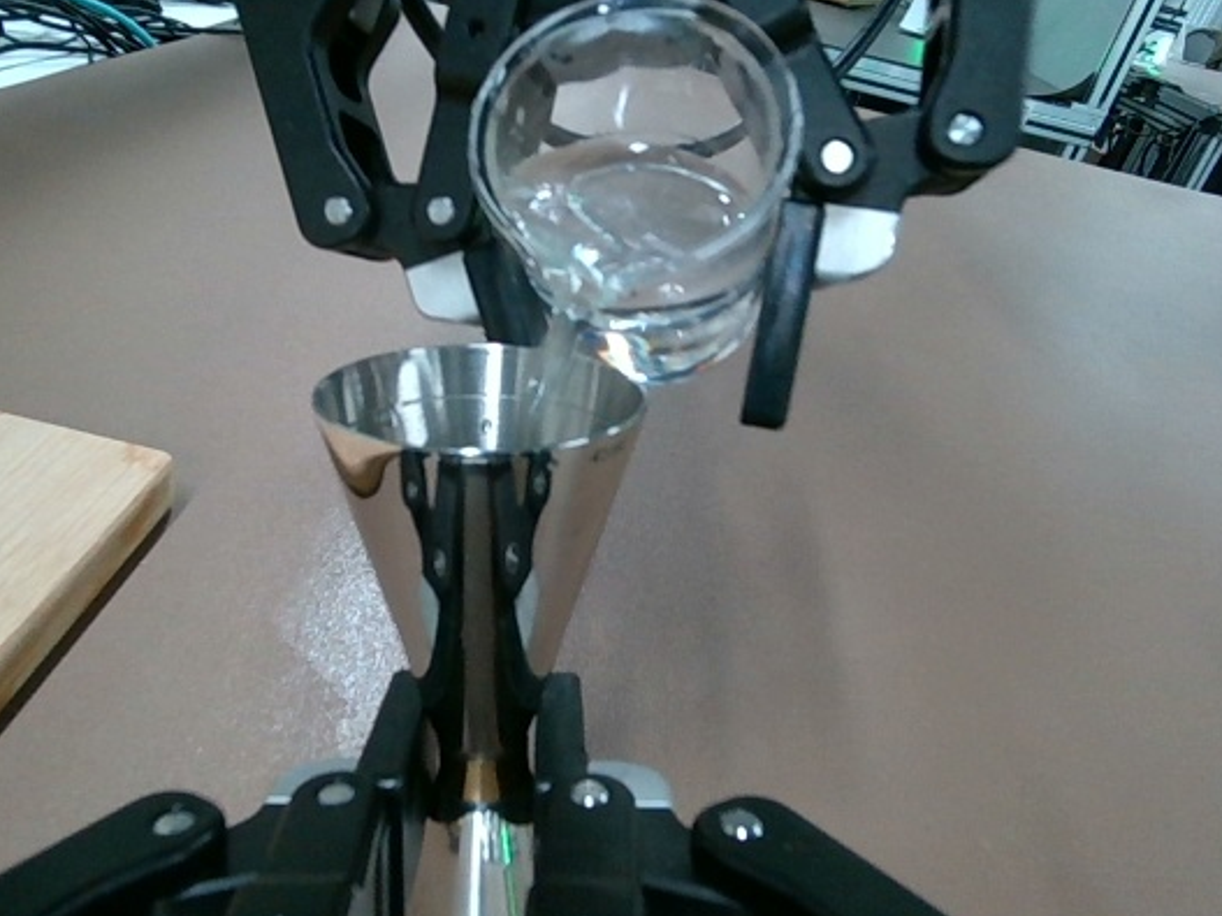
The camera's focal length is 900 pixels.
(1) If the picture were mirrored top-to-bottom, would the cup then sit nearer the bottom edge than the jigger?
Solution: Yes.
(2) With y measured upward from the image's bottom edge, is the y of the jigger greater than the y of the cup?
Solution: No.
